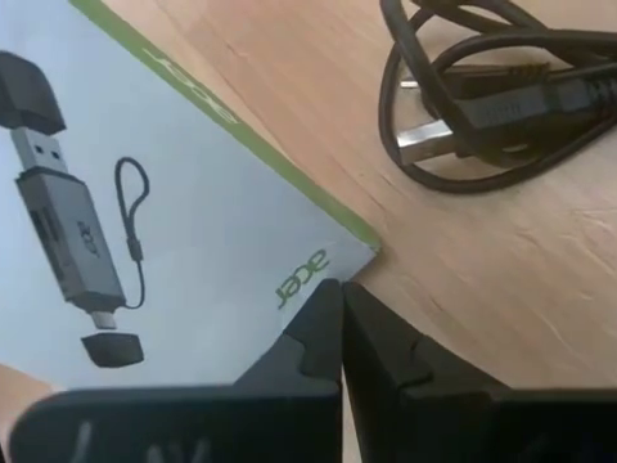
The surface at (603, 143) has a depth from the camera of 93 millimeters.
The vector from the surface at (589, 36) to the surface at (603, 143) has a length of 23 millimeters.
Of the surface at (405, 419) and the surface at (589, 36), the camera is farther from the surface at (589, 36).
